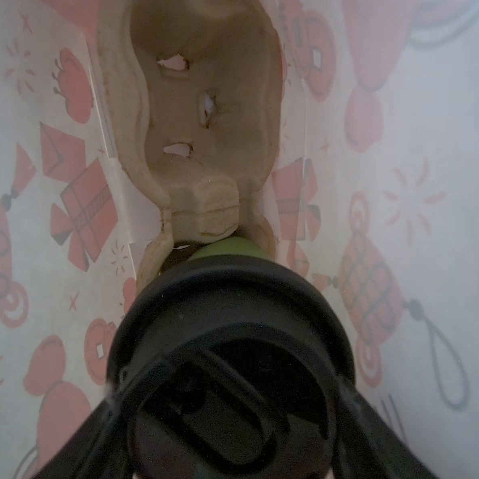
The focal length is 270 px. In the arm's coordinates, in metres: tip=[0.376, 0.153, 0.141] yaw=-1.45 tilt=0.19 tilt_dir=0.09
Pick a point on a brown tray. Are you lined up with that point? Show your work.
Brown tray: pixel (203, 105)
Spot straight below the gripper: (228, 383)
Offset right in the image ≈ -0.014 m
Offset up in the image ≈ 0.095 m
Image right, in the arm's axes = (cos(yaw), sin(yaw)) = (cos(-1.45), sin(-1.45)) = (0.121, -0.993)
Image up, in the arm's axes = (-sin(yaw), cos(yaw)) = (0.993, 0.121)
Move = offset right × image right + offset up × image up = -0.014 × (0.121, -0.993) + 0.095 × (0.993, 0.121) = (0.093, 0.025) m
Goal = tip + move = (0.376, 0.153) + (0.093, 0.025) = (0.469, 0.178) m
Length of the move = √(0.093² + 0.025²) = 0.096 m
Lined up (within 0.02 m)? 0.096 ≥ 0.02, so no
